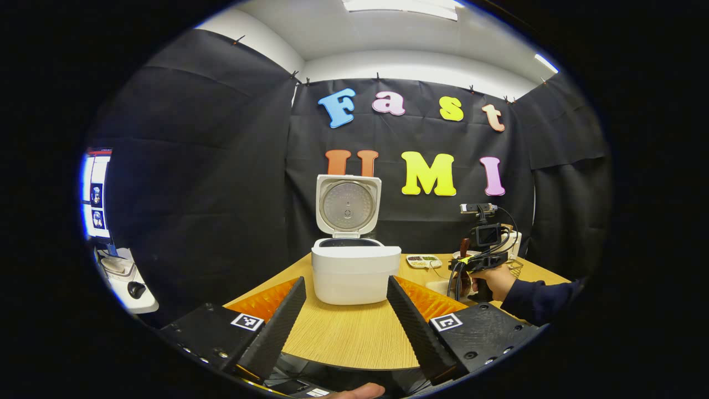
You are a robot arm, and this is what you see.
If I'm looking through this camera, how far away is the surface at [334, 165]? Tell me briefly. I'd estimate 1055 millimeters.
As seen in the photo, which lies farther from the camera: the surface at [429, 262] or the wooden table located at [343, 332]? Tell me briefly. That would be the surface at [429, 262].
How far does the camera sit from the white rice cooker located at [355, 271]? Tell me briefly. The white rice cooker located at [355, 271] sits about 374 millimeters away.
